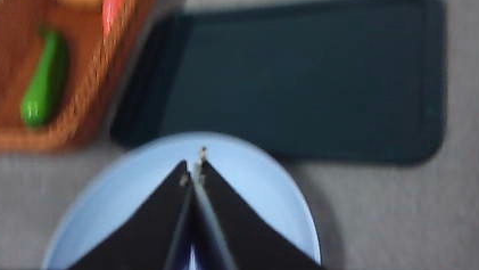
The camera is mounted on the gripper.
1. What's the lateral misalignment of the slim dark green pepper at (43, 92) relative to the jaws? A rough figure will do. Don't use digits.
left by fourteen centimetres
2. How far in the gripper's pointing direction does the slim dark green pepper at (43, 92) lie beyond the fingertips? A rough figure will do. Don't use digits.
thirty-three centimetres
